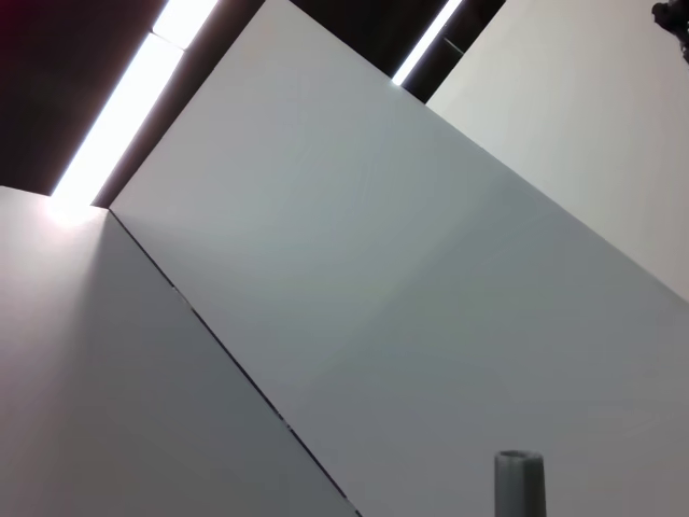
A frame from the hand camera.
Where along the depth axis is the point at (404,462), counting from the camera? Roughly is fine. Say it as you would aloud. Seven hundred thirty-four millimetres
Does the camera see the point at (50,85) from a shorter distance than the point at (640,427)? No
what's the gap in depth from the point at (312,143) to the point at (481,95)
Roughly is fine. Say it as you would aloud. Two thousand two hundred eleven millimetres
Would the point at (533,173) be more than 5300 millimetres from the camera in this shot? No
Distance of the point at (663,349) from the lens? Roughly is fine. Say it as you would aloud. Six hundred thirty-seven millimetres
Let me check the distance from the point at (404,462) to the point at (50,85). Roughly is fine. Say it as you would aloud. Two thousand eight hundred millimetres
